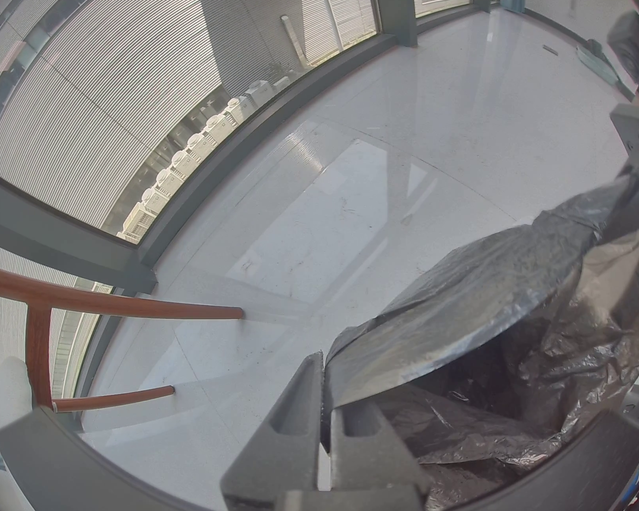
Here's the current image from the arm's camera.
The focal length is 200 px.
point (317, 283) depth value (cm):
42.6
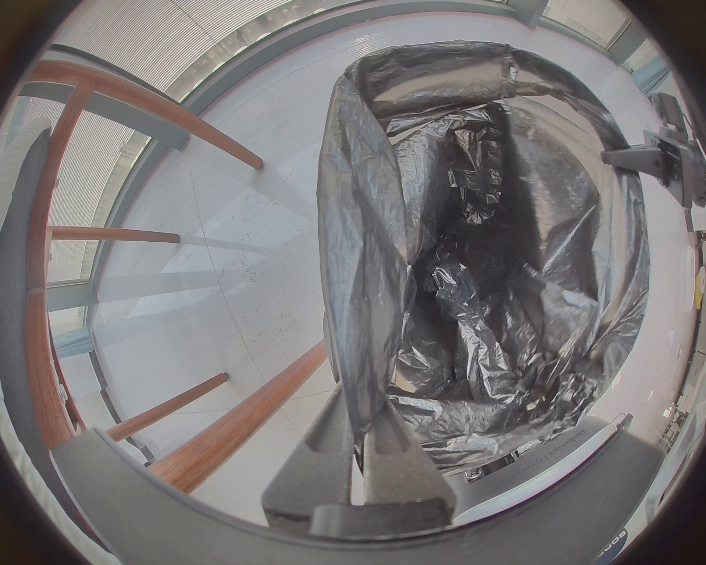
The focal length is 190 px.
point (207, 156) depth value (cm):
40.2
